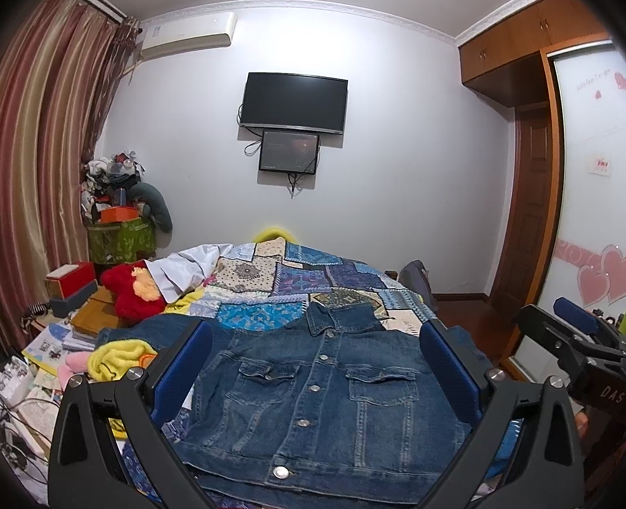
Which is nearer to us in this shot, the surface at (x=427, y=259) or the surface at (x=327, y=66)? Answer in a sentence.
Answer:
Looking at the surface at (x=427, y=259) and the surface at (x=327, y=66), what sits nearer the lens is the surface at (x=327, y=66).
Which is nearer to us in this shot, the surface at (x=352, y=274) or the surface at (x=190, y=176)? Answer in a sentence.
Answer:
Looking at the surface at (x=352, y=274) and the surface at (x=190, y=176), what sits nearer the lens is the surface at (x=352, y=274).
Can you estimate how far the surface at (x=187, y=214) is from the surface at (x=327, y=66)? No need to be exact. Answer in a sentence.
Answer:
The surface at (x=327, y=66) and the surface at (x=187, y=214) are 1.6 m apart.
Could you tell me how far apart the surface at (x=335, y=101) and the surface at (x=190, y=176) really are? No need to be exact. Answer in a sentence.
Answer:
From the surface at (x=335, y=101) to the surface at (x=190, y=176) it is 1.2 m.
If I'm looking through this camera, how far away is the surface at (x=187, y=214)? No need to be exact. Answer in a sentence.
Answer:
The distance between the lens and the surface at (x=187, y=214) is 1.7 m.
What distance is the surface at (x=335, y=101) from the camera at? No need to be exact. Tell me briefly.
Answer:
The surface at (x=335, y=101) sits 1.5 m from the camera.
